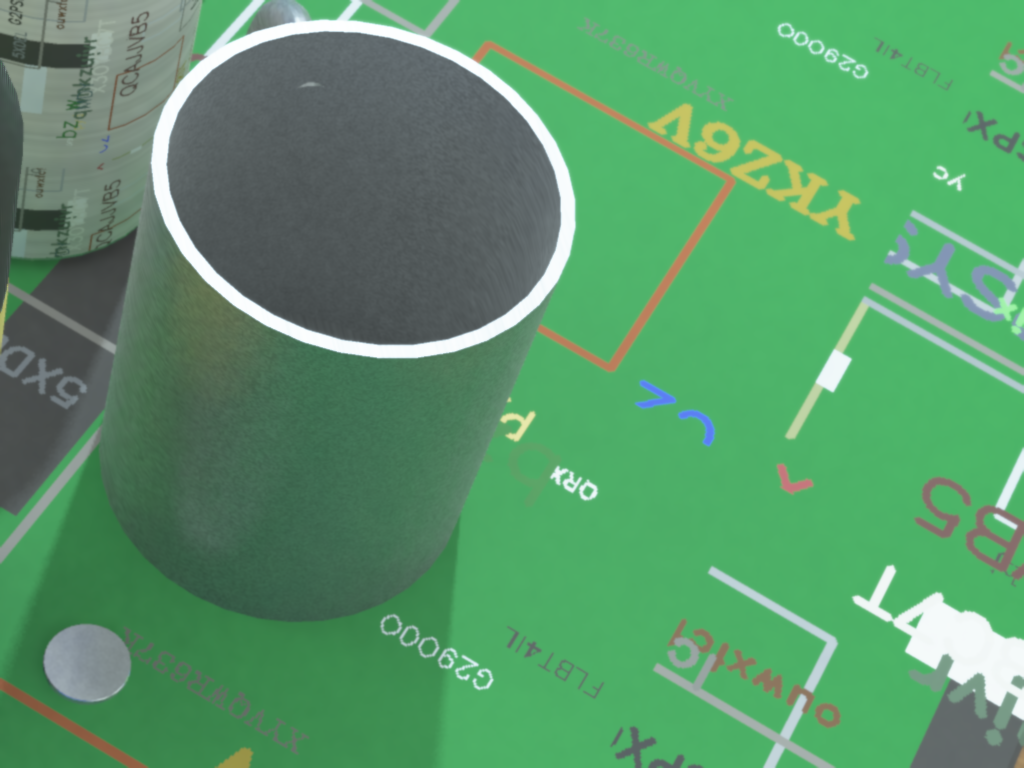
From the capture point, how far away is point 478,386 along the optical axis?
516 mm

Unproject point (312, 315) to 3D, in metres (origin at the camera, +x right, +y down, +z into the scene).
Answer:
(-0.052, -0.018, 0.625)

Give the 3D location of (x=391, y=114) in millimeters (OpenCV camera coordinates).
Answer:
(-28, -63, 560)

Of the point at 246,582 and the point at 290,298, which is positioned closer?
the point at 246,582

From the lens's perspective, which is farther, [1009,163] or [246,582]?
[1009,163]

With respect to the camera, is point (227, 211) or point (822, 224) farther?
point (822, 224)

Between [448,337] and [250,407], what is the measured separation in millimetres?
101

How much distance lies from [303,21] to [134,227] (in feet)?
0.317

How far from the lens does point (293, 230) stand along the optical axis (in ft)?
1.954

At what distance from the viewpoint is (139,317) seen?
20.79 inches

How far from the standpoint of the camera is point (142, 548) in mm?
576

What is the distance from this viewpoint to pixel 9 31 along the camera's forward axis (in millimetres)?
546

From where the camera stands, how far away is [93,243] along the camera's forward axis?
0.618 m

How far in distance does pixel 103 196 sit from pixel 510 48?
15.1 centimetres

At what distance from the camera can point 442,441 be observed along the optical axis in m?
0.528

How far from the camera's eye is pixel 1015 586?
635 mm

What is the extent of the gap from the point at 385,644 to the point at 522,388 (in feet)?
0.288
